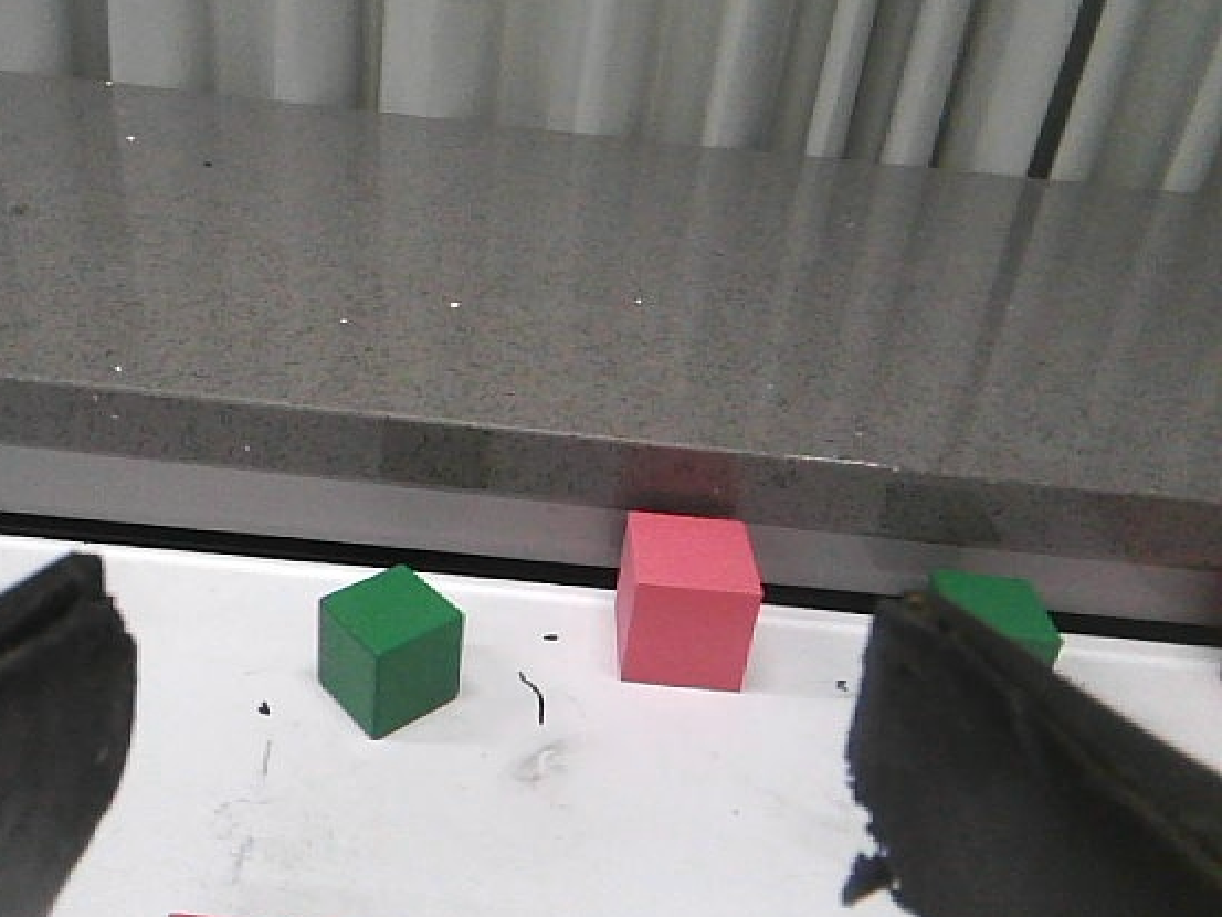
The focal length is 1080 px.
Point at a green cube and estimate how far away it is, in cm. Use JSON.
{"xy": [390, 633], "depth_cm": 47.0}
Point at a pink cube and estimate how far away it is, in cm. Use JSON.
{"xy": [688, 577], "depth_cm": 50.5}
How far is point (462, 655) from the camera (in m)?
0.535
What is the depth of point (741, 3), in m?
1.032
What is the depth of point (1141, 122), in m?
1.093
